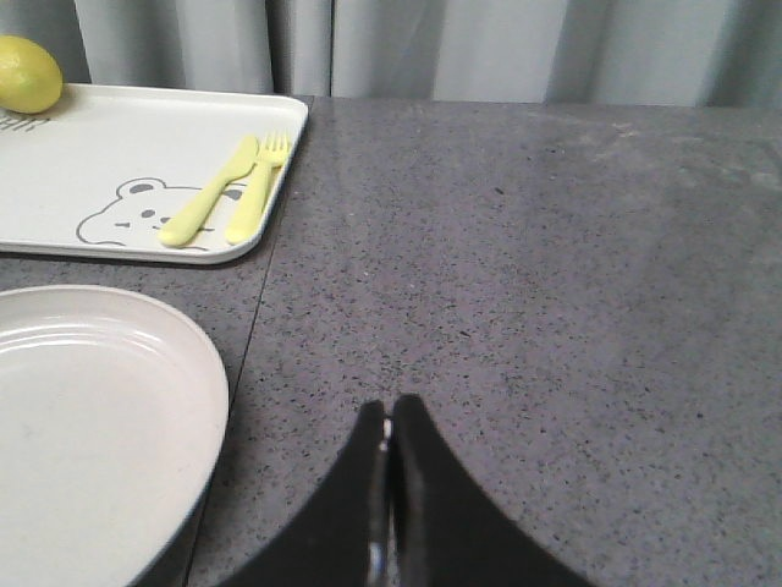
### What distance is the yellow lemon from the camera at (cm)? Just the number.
51.9

